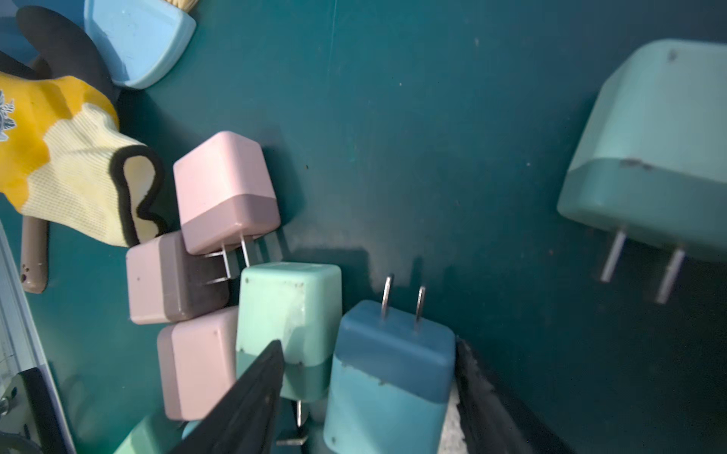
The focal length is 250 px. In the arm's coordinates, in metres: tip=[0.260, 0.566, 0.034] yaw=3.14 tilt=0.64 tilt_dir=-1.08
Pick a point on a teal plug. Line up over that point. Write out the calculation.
Teal plug: at (389, 377)
Spot straight below the gripper: (376, 363)
Offset right in the image ≈ 0.008 m
Offset up in the image ≈ 0.001 m
Image right, in the arm's axes = (cos(yaw), sin(yaw)) = (cos(3.14), sin(3.14)) = (-1.000, 0.002)
Image up, in the arm's axes = (-sin(yaw), cos(yaw)) = (-0.002, -1.000)
Move = offset right × image right + offset up × image up = 0.008 × (-1.000, 0.002) + 0.001 × (-0.002, -1.000) = (-0.008, -0.001) m
Goal = tip + move = (0.260, 0.566) + (-0.008, -0.001) = (0.252, 0.565) m
Distance to move = √((-0.008)² + (-0.001)²) = 0.008 m
Lined up to begin with (within 0.02 m)? 0.008 < 0.02, so yes
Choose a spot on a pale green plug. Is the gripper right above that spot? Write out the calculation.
Pale green plug: at (288, 310)
Spot straight below the gripper: (376, 363)
Offset right in the image ≈ -0.034 m
Offset up in the image ≈ 0.016 m
Image right, in the arm's axes = (cos(yaw), sin(yaw)) = (cos(3.14), sin(3.14)) = (-1.000, 0.002)
Image up, in the arm's axes = (-sin(yaw), cos(yaw)) = (-0.002, -1.000)
Move = offset right × image right + offset up × image up = -0.034 × (-1.000, 0.002) + 0.016 × (-0.002, -1.000) = (0.034, -0.016) m
Goal = tip + move = (0.260, 0.566) + (0.034, -0.016) = (0.294, 0.550) m
Distance to move = √(0.034² + (-0.016)²) = 0.038 m
Lined up (within 0.02 m)? 0.038 ≥ 0.02, so no
